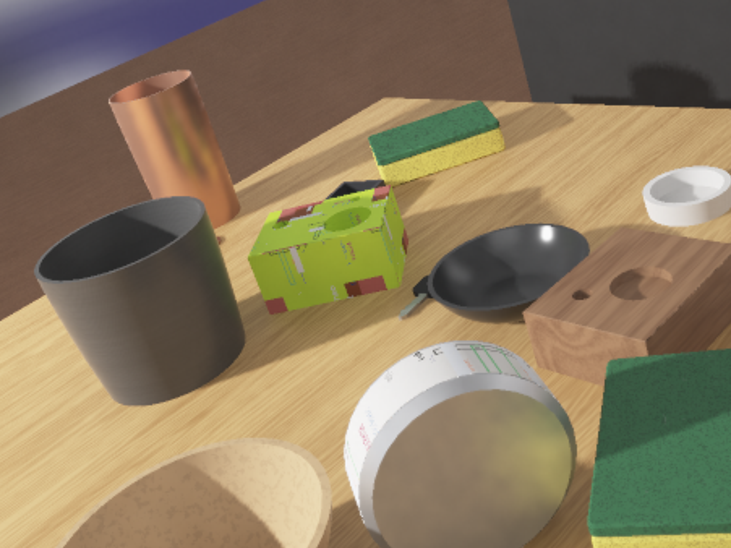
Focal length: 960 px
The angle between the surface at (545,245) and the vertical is 38 degrees.
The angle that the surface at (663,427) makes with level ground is 0 degrees.
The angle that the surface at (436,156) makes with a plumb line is 2 degrees.
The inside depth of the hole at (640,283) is 0.6 centimeters.
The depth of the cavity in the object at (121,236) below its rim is 8.3 centimeters.
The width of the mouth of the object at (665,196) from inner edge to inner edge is 4.5 centimeters.
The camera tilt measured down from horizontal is 26 degrees.
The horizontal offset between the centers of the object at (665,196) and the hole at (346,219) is 20.9 centimeters.
